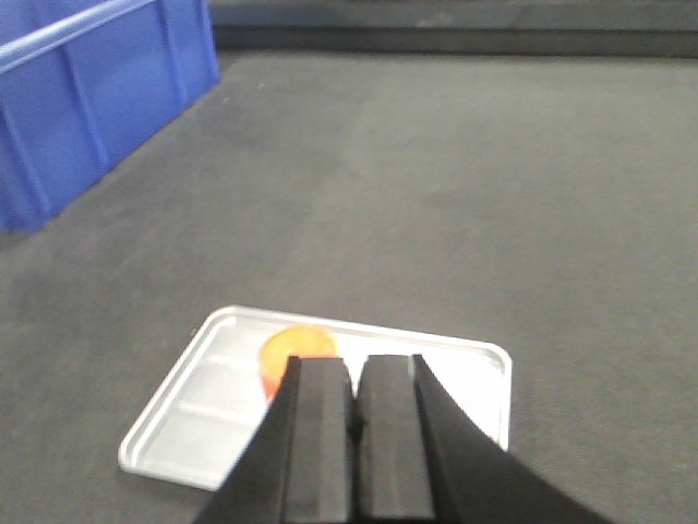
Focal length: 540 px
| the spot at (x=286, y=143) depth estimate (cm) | 69.0 |
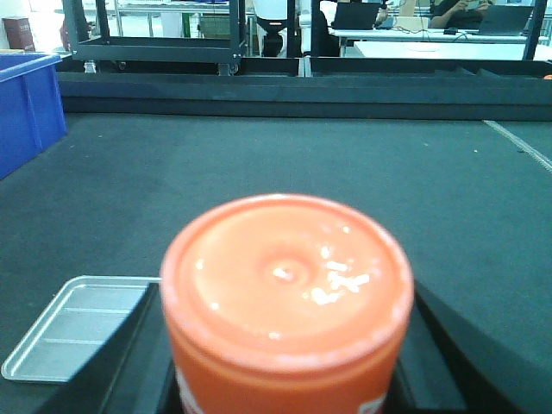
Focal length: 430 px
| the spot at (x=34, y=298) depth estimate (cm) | 47.4 |
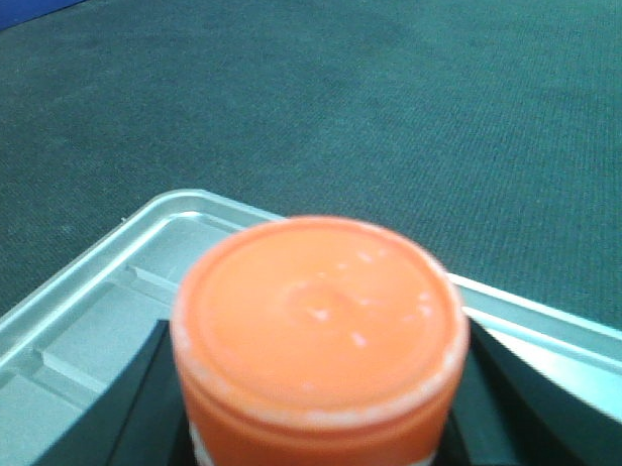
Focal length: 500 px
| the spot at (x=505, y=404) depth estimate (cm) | 8.0 |
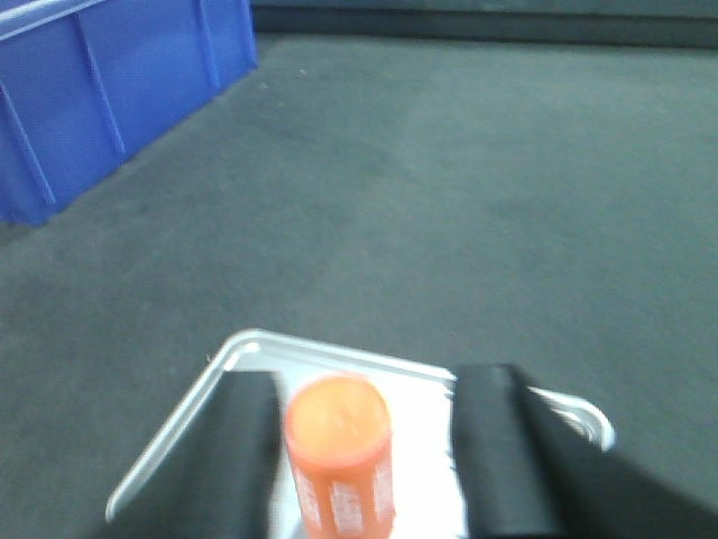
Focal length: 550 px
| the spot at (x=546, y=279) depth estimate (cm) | 40.4 |
